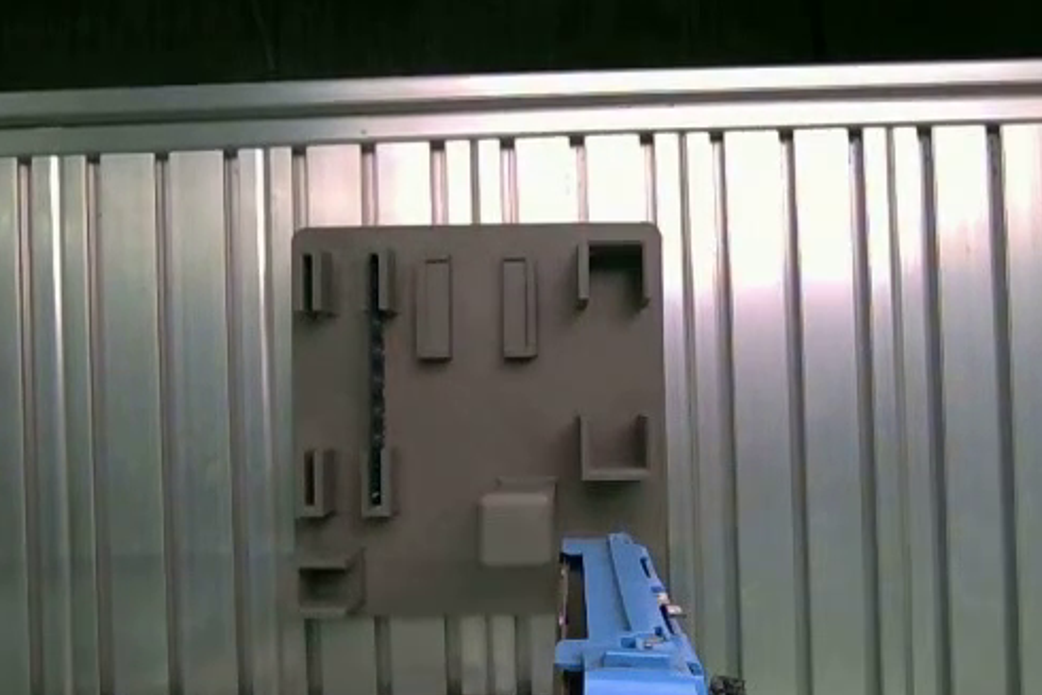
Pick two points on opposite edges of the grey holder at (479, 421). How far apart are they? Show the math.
Physical size ~ 21.3 cm
Edges: (476, 228), (481, 613)
Size in the image = sqrt((481 - 476)**2 + (613 - 228)**2) = 385 px
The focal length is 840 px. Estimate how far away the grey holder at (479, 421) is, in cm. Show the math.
Depth = focal length * physical size / size in the image = 840 * 21.3 / 385 = 46.5 cm
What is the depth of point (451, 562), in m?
0.466
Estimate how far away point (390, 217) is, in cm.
47.4
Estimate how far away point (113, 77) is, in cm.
126.0
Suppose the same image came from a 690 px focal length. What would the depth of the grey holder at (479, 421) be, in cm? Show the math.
Depth = focal length * physical size / size in the image = 690 * 21.3 / 385 = 38.2 cm
